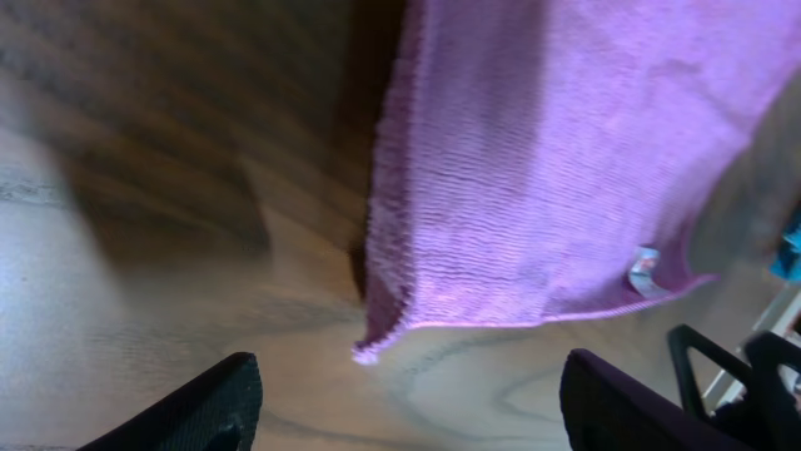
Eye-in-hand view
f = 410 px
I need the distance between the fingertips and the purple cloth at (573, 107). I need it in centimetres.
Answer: 12.9
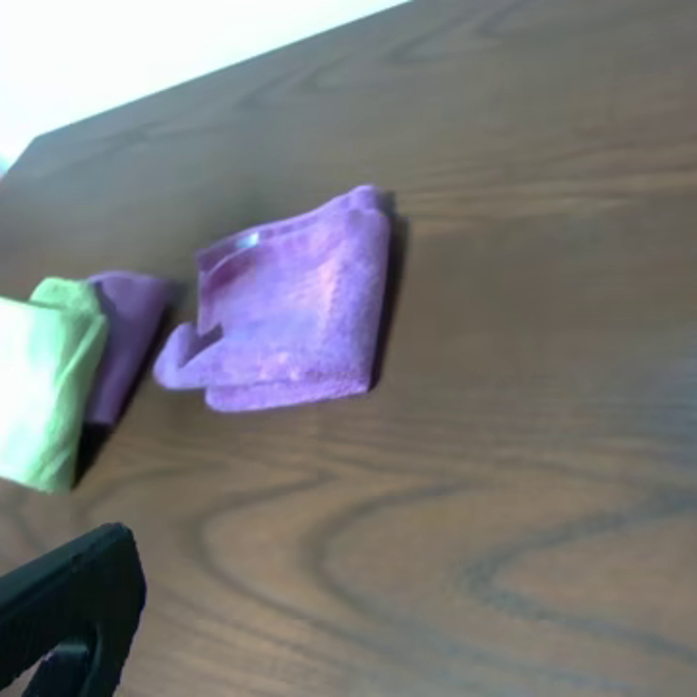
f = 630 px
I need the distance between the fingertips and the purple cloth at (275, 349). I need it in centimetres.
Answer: 30.3
